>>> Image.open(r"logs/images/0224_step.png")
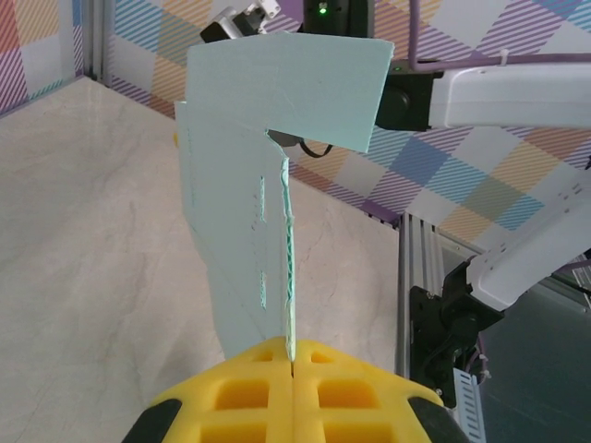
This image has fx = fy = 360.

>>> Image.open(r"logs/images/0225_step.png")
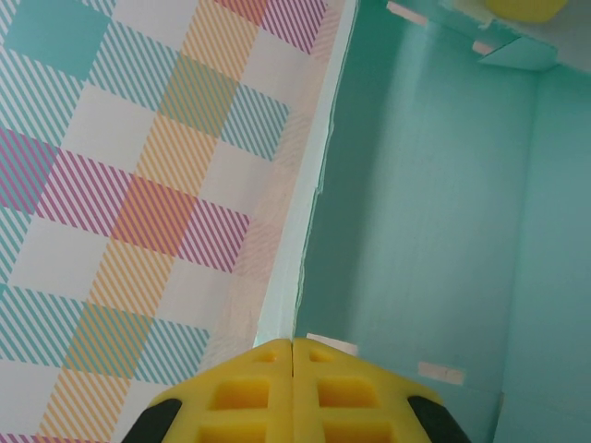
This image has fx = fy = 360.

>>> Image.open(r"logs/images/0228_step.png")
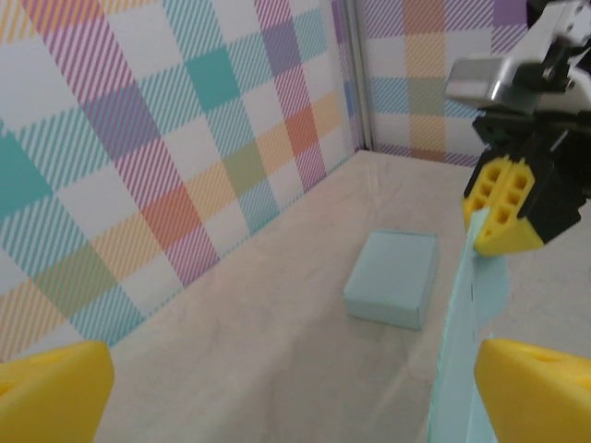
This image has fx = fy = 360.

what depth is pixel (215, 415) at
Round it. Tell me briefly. Measured from the camera, pixel (215, 415) is 18 inches away.
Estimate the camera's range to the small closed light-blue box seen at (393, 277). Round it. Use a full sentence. The image puts the small closed light-blue box seen at (393, 277) at a depth of 20 inches.
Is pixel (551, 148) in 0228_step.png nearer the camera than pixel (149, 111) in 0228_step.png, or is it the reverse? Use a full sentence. Of pixel (551, 148) in 0228_step.png and pixel (149, 111) in 0228_step.png, nearest the camera position is pixel (551, 148) in 0228_step.png.
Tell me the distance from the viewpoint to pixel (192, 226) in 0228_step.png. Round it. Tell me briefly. Pixel (192, 226) in 0228_step.png is at a depth of 26 inches.
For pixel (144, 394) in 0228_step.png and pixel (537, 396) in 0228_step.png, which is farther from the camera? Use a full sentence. As for pixel (144, 394) in 0228_step.png and pixel (537, 396) in 0228_step.png, the farther away is pixel (144, 394) in 0228_step.png.
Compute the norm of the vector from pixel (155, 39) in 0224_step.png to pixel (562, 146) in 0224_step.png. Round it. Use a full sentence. The vector from pixel (155, 39) in 0224_step.png to pixel (562, 146) in 0224_step.png has a length of 31 inches.
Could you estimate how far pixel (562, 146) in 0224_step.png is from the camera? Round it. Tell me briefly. The scene depth at pixel (562, 146) in 0224_step.png is 26 inches.
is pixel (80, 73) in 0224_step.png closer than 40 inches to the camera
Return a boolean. True
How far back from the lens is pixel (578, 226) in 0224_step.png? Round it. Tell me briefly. The depth of pixel (578, 226) in 0224_step.png is 15 inches.
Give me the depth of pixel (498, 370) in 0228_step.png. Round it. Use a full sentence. Pixel (498, 370) in 0228_step.png has a depth from the camera of 3 inches.
